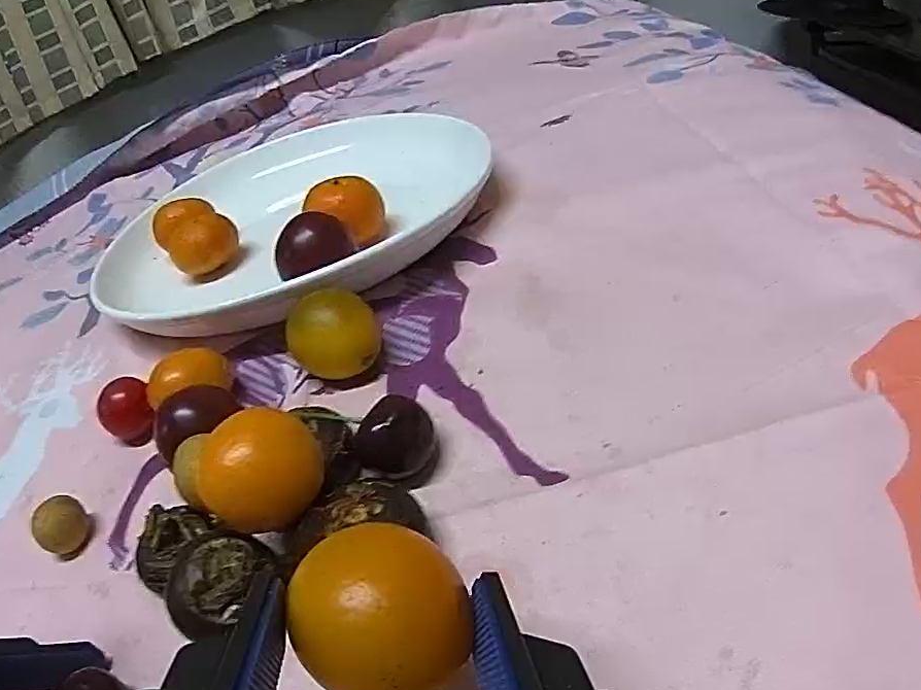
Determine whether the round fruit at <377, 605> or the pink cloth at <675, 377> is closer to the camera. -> The round fruit is closest.
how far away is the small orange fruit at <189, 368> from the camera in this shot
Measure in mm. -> Somewhere near 260 mm.
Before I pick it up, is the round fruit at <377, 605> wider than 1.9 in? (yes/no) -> No
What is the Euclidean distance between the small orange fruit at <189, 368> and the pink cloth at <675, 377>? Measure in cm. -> Looks like 19.3 cm.
